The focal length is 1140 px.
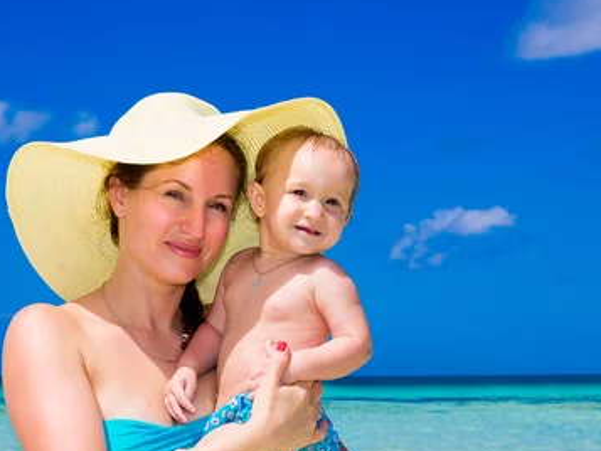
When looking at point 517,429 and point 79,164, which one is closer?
point 79,164

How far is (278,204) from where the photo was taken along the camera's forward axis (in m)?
2.69

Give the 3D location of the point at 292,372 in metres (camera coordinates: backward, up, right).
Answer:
(-2.37, -0.31, -0.02)

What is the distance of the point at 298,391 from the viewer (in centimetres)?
220

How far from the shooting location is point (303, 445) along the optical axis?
225 cm

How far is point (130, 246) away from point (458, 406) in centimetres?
2085

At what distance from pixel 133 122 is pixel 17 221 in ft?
1.68

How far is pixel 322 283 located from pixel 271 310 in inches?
5.3

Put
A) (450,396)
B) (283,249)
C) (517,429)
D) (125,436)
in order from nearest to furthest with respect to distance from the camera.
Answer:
(125,436) → (283,249) → (517,429) → (450,396)

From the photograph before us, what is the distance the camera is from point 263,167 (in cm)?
278

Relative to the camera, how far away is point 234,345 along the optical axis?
2.64 m

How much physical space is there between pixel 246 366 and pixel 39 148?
715 mm

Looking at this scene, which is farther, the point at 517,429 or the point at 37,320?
the point at 517,429

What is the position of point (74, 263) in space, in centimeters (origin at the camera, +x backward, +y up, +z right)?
(-306, -10, -61)

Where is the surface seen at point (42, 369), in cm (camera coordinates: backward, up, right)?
(-220, -28, -50)

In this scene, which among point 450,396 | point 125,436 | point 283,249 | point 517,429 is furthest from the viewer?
point 450,396

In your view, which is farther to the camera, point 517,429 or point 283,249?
point 517,429

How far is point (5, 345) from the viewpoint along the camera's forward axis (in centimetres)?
227

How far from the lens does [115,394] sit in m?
2.36

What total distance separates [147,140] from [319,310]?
0.55 m

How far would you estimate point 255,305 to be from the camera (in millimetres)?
2691

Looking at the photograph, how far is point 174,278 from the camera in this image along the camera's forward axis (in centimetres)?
251

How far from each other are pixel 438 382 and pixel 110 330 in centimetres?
4715
